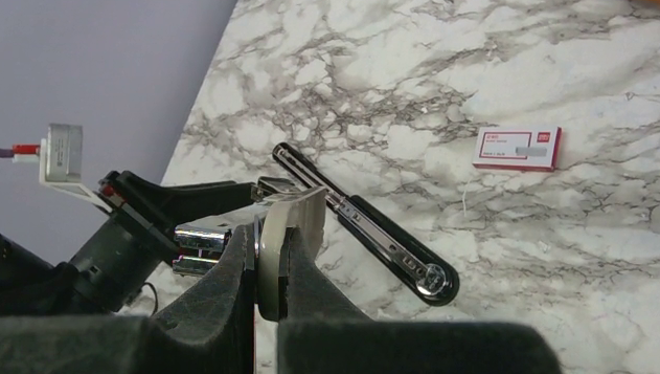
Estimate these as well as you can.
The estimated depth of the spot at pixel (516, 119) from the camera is 44.7 cm.
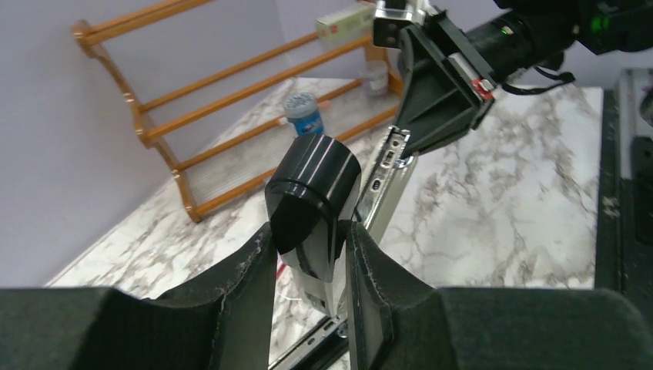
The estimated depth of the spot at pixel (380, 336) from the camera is 6.1 cm.
